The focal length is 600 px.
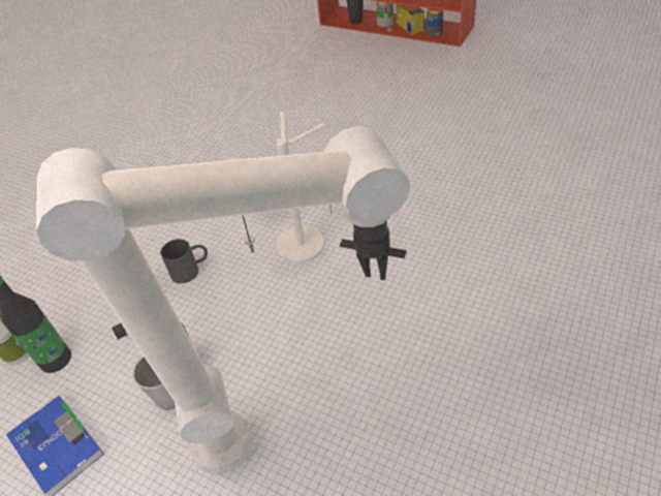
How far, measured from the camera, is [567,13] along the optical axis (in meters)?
2.31

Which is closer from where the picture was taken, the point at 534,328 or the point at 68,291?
the point at 534,328

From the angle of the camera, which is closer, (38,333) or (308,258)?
(38,333)

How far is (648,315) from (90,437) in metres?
1.24

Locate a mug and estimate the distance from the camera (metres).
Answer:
(185, 265), 1.502 metres

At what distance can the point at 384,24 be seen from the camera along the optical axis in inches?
92.09

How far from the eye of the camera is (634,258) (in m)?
1.46

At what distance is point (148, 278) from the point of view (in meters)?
0.83

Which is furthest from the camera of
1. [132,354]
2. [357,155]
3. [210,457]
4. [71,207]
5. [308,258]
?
[308,258]

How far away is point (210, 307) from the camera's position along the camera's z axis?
1.48 metres

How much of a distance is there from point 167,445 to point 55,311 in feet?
1.70

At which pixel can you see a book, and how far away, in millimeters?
(54, 445), 1236 millimeters

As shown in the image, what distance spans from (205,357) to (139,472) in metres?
0.28

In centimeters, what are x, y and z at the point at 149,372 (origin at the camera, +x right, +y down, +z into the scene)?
(-38.8, 26.6, 128.5)

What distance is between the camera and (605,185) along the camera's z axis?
5.401ft

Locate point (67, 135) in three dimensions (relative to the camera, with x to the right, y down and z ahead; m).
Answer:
(-0.900, -0.384, 2.055)

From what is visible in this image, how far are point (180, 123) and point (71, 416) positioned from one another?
3.594 ft

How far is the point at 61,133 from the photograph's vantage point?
2.07m

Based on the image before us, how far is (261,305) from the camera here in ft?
4.82
